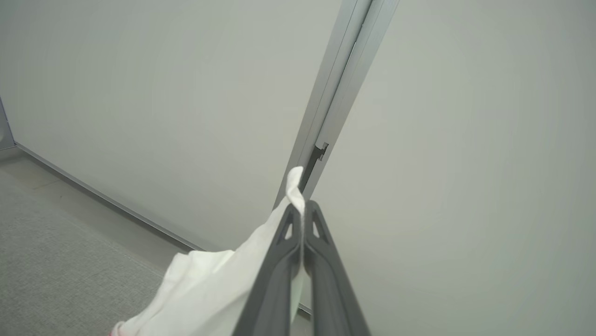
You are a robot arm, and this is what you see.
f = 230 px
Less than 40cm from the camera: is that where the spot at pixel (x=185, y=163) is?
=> Nope
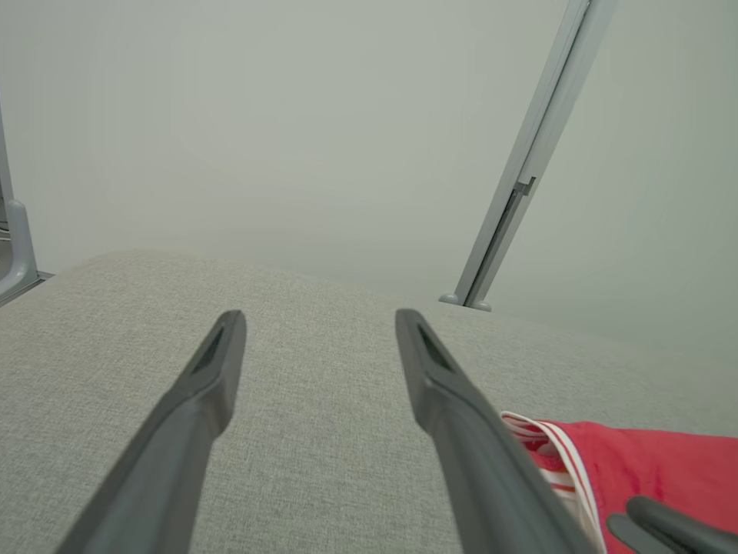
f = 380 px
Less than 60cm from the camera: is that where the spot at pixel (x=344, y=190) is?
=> Nope
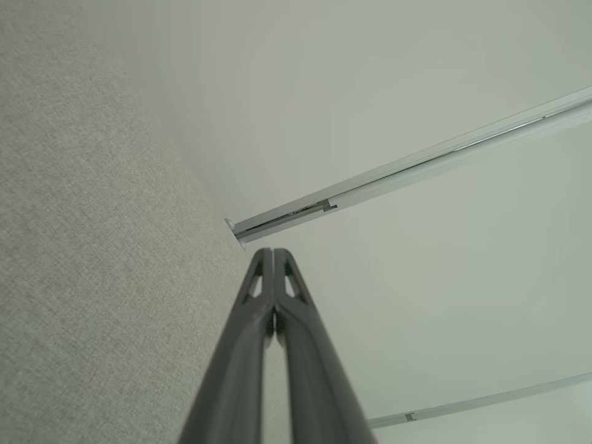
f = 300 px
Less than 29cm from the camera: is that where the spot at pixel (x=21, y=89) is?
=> Yep
